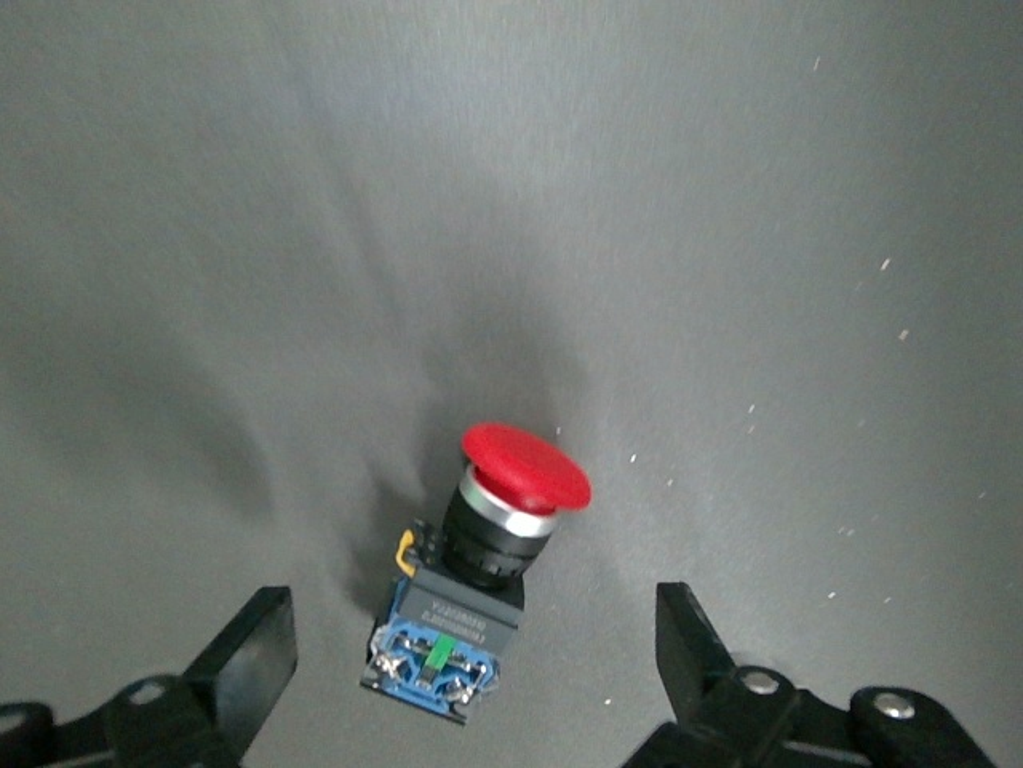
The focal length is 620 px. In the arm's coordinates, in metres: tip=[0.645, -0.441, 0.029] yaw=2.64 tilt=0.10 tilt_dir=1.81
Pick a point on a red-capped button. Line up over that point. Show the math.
Red-capped button: at (475, 583)
Where the gripper would land: (477, 623)
Offset right in the picture ≈ 0.000 m
Offset up in the picture ≈ 0.011 m
Picture right, in the arm's axes = (cos(yaw), sin(yaw)) = (cos(2.64), sin(2.64)) = (-0.877, 0.481)
Picture up, in the arm's axes = (-sin(yaw), cos(yaw)) = (-0.481, -0.877)
Move = offset right × picture right + offset up × picture up = 0.000 × (-0.877, 0.481) + 0.011 × (-0.481, -0.877) = (-0.005, -0.010) m
New position = tip + move = (0.645, -0.441) + (-0.005, -0.010) = (0.640, -0.451) m
Length of the move = √((-0.005)² + (-0.010)²) = 0.011 m
Already lined up (within 0.02 m)? 0.011 < 0.02, so yes
